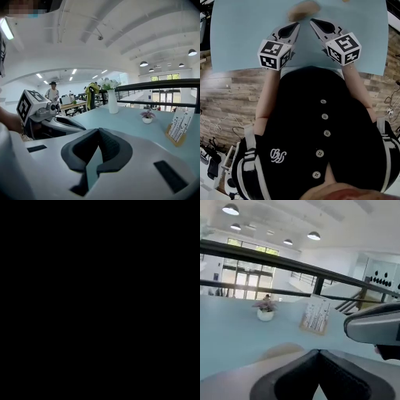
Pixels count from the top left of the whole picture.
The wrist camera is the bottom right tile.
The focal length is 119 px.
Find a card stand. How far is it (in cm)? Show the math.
Pixel: (319, 315)
Edge pixels: (305, 311), (328, 318)
Span in the image = sqrt((328 - 305)**2 + (318 - 311)**2) = 24 px
Real span ~ 9.7 cm
Depth = focal length * real span / span in the image = 119 * 9.7 / 24 = 48.1 cm
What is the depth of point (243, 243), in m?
5.52
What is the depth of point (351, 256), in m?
4.70
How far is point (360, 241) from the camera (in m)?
4.28
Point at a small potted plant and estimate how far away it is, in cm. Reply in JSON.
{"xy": [265, 311], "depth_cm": 40.2}
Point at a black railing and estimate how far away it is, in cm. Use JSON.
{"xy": [262, 258], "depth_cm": 65.1}
